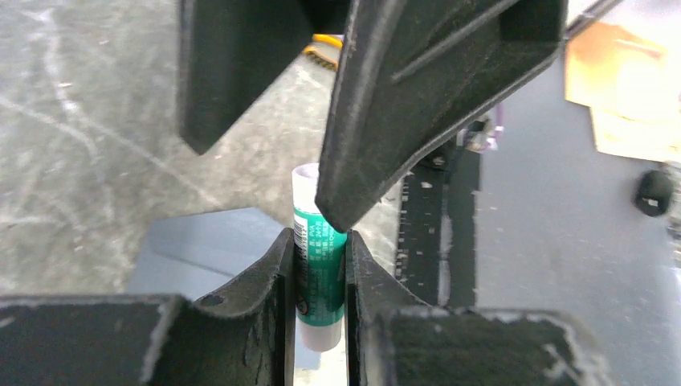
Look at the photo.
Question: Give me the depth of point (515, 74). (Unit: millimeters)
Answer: 91

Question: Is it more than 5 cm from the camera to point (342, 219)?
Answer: yep

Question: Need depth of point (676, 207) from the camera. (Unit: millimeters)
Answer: 630

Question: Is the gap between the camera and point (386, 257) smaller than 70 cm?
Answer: yep

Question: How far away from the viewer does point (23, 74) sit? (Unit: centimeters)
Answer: 41.4

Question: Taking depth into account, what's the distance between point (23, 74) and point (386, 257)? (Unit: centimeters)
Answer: 50.0

